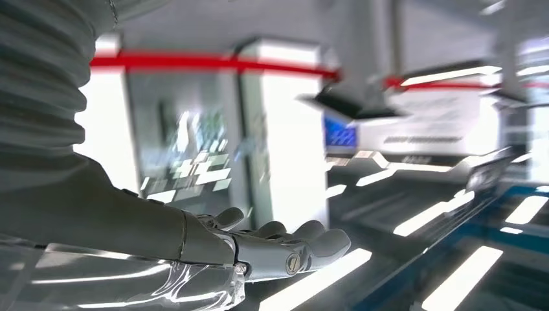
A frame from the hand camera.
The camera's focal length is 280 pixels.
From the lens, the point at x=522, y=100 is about 2.39 m away.
